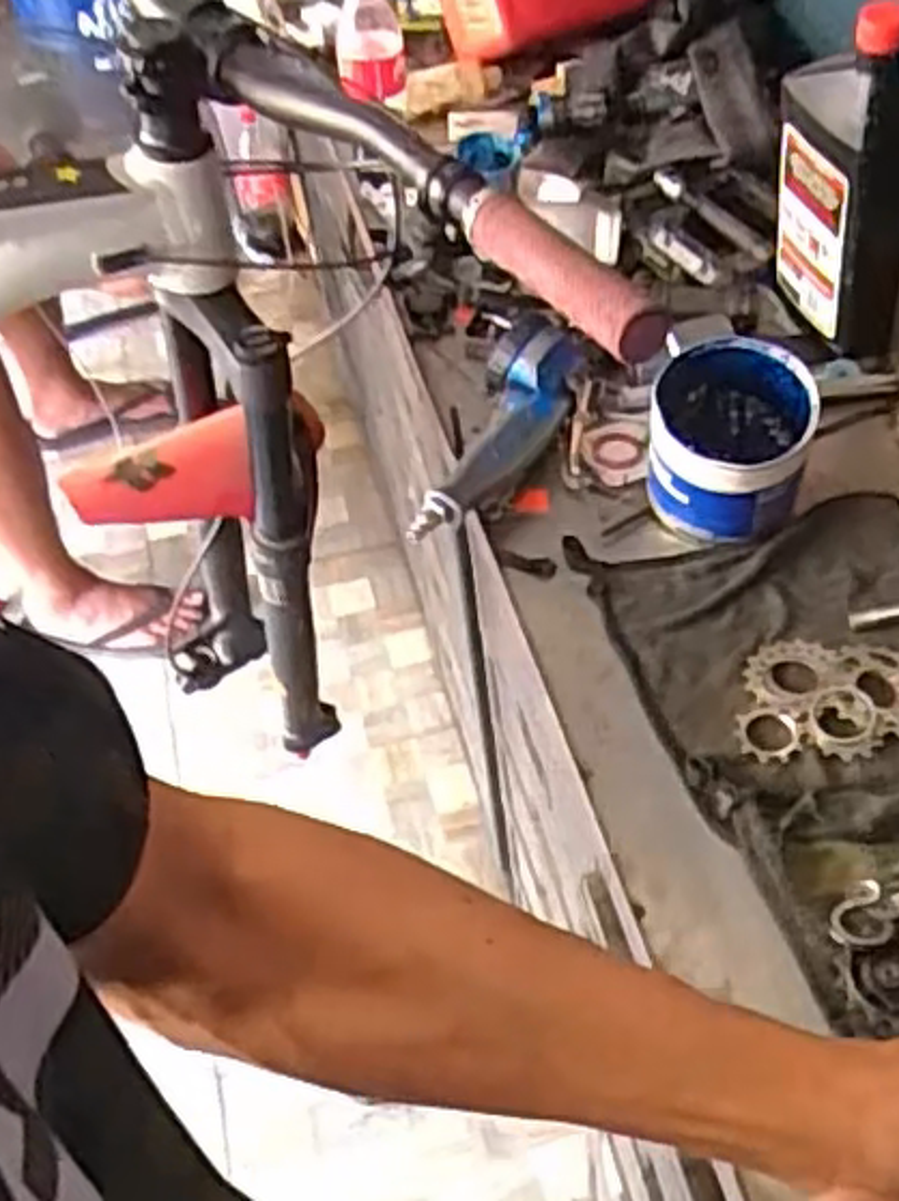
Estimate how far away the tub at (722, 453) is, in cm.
77.2
